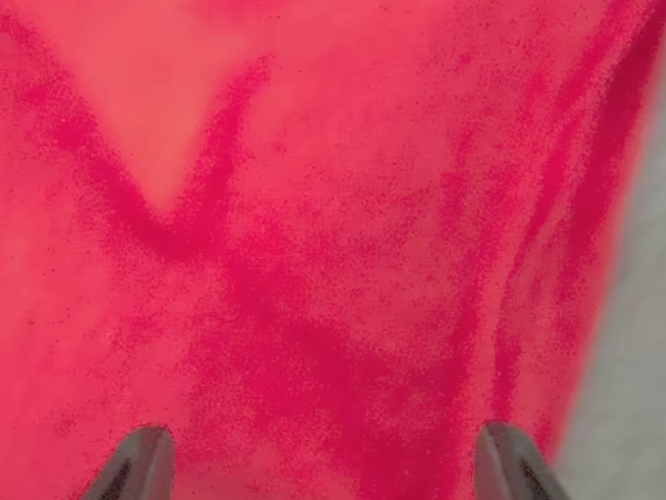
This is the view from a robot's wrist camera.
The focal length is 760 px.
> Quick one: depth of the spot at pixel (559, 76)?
Approx. 0.136m
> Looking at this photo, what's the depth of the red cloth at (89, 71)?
Approx. 0.144m
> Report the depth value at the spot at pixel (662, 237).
Approx. 0.140m
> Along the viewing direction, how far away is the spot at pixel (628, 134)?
Approx. 0.138m
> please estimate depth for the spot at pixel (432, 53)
Approx. 0.139m
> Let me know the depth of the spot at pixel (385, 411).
Approx. 0.139m
